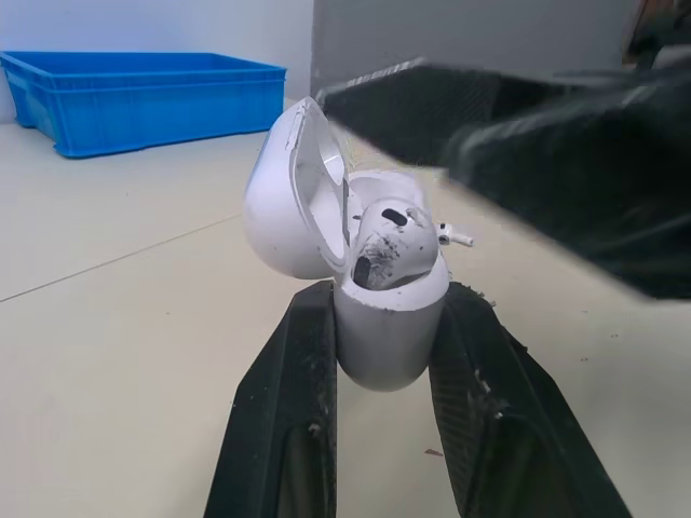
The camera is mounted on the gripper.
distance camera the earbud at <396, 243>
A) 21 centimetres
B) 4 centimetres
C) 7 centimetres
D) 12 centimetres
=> C)
